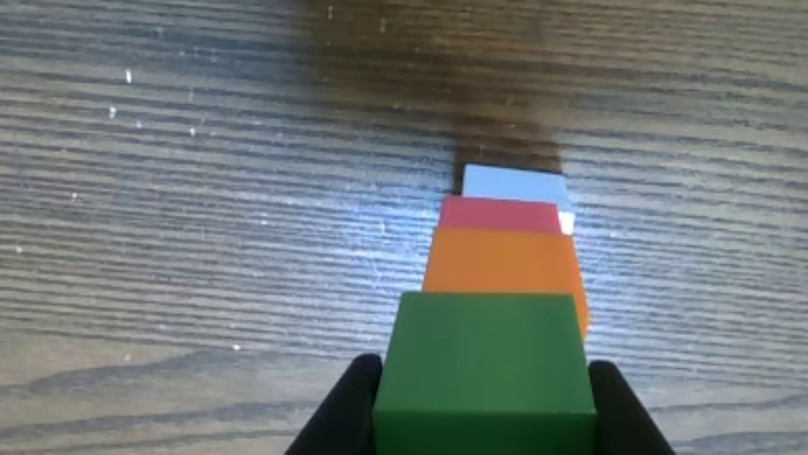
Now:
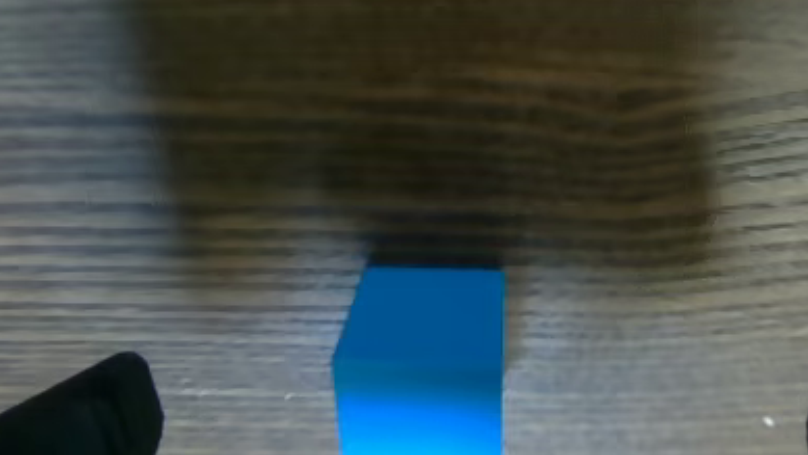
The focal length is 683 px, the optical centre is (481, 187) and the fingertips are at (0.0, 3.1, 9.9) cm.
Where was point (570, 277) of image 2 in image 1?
out of view
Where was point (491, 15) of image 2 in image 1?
out of view
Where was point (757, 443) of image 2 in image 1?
out of view
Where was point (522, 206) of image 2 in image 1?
out of view
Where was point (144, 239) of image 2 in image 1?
[780, 174]
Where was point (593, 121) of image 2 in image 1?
out of view
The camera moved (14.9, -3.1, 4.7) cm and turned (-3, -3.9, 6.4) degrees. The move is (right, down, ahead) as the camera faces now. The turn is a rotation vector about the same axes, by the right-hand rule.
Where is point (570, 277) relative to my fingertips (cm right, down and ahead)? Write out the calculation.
Match in image 1: out of view, so can't triangulate
Depth by eye: about 12.3 cm
Right of the camera = (x - centre x) * depth / focal length = (570 - 481) * 12.3 / 683 = 1.6 cm
Down from the camera = (y - centre y) * depth / focal length = (277 - 187) * 12.3 / 683 = 1.6 cm
Offset = (right, down, depth) - fingertips = (1.6, 1.6, 12.3) - (0.0, 3.1, 9.9) = (1.6, -1.5, 2.4) cm
Would closing now pinch that exact spot? no
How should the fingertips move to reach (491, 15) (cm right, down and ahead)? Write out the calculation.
Match in image 1: out of view, so can't triangulate
Depth by eye: about 10.4 cm
Right of the camera = (x - centre x) * depth / focal length = (491 - 481) * 10.4 / 683 = 0.2 cm
Down from the camera = (y - centre y) * depth / focal length = (15 - 187) * 10.4 / 683 = -2.6 cm
Offset = (right, down, depth) - fingertips = (0.2, -2.6, 10.4) - (0.0, 3.1, 9.9) = (0.2, -5.7, 0.5) cm
Would closing now pinch that exact spot? no
